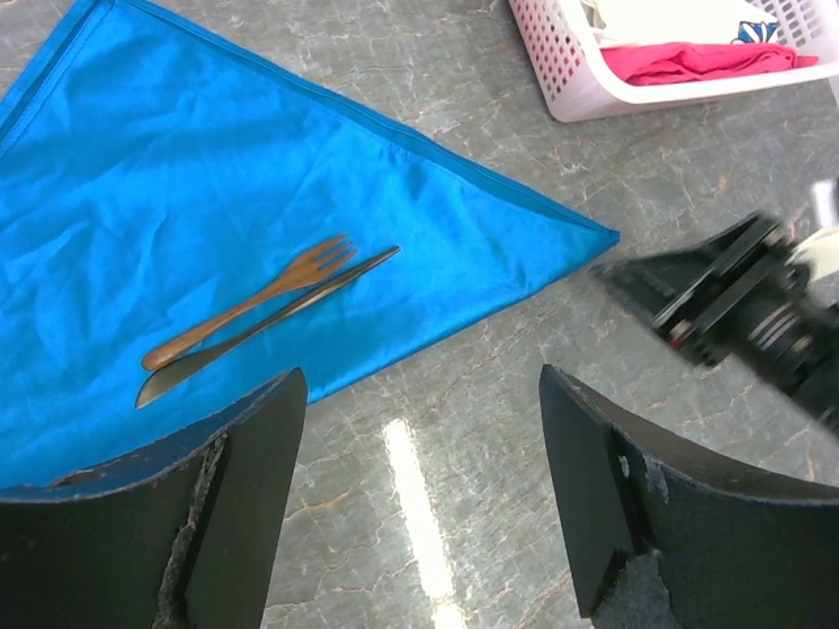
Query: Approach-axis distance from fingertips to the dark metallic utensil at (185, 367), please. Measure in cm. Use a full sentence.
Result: Ignoring sideways offset, the dark metallic utensil at (185, 367) is ahead of the fingertips along the gripper's axis by 10.9 centimeters.
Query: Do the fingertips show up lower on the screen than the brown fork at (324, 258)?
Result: Yes.
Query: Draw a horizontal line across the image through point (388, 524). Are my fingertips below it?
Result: No.
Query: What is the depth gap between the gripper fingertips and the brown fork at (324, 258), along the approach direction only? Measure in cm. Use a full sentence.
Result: The gripper's remaining advance to be level with the brown fork at (324, 258) is 19.7 centimeters.
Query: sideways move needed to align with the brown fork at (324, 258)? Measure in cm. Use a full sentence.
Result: The lateral move that lines the hand up with the brown fork at (324, 258) is 7.4 centimeters to the left.
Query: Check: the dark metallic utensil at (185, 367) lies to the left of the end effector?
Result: Yes
